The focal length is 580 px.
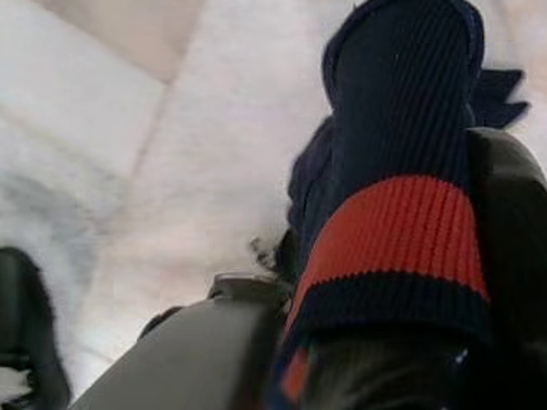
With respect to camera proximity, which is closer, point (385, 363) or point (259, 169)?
point (385, 363)

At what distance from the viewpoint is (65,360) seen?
2.276ft

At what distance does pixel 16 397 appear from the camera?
644mm

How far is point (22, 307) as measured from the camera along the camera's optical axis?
2.169 ft

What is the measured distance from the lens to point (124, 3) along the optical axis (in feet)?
2.142

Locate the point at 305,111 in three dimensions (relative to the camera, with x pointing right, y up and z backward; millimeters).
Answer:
(37, 105, -648)

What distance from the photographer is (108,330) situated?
685 millimetres

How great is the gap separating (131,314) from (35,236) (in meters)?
0.136

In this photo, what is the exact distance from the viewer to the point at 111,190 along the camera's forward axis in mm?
670

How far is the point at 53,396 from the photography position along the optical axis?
26.42 inches

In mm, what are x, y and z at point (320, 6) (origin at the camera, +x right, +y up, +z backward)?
(53, 224, -639)

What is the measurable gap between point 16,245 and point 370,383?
2.172 feet

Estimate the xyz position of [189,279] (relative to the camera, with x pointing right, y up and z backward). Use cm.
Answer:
(-9.1, -8.2, -67.3)

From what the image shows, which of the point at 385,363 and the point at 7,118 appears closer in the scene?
the point at 385,363

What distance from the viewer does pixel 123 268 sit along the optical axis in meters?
0.677

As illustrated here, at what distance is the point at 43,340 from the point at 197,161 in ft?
0.818

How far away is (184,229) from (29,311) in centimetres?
18.0

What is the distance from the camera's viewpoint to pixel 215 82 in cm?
65.2

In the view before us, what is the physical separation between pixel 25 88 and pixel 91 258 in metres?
0.201

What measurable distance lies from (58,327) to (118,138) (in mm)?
218
